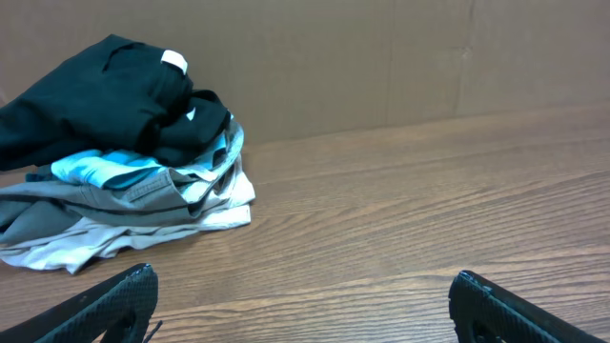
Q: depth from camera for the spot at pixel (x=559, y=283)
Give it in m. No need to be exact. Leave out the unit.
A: 0.28
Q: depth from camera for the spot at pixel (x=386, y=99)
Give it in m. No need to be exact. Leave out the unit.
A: 0.60
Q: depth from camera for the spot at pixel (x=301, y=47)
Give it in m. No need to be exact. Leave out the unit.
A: 0.53
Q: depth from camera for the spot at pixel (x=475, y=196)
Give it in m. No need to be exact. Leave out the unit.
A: 0.40
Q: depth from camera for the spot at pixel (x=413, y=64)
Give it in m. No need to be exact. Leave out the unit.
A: 0.57
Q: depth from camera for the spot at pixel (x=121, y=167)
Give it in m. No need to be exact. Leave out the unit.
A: 0.32
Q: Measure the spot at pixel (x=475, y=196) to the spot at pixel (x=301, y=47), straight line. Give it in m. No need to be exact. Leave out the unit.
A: 0.36
